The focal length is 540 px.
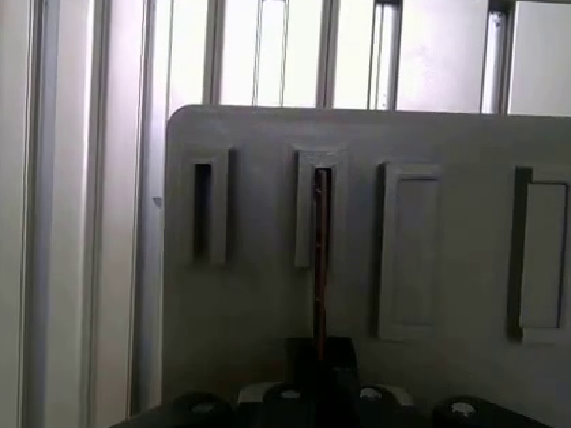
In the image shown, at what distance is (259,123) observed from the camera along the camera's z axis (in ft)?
0.58

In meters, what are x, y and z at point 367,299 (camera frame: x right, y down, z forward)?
(0.027, 0.029, 0.184)

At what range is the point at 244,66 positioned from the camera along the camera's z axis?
0.18 m

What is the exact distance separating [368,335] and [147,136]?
103mm

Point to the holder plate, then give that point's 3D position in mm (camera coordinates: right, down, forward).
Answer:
[450,145], at (55, -23, 180)

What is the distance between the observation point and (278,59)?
0.611 ft

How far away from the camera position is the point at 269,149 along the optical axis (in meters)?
0.18

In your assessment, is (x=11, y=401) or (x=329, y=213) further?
(x=11, y=401)

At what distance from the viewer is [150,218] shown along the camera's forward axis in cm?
19.0

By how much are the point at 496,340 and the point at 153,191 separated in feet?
0.43

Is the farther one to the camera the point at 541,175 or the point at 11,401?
the point at 11,401

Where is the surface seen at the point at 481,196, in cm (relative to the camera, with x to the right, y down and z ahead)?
(6.6, -0.6, 18.2)

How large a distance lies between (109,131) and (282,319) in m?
0.09

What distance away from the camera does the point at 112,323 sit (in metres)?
0.19

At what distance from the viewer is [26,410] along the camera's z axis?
0.20 meters

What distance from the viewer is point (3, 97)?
7.29 inches
